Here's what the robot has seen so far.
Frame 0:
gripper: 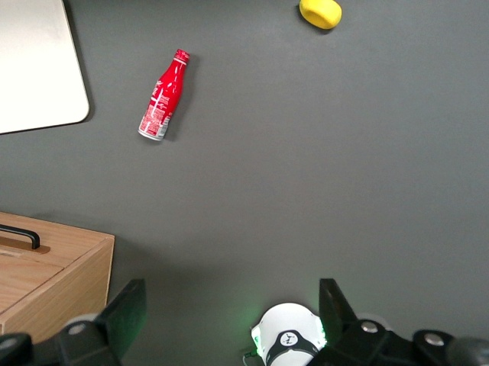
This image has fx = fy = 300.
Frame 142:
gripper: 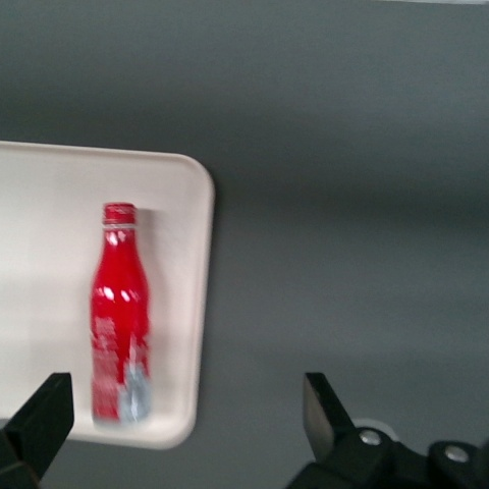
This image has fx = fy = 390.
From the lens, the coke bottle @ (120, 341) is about 332 mm away.
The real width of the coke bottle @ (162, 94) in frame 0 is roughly 53 mm.
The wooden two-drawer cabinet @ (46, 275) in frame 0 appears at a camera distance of 507 mm.
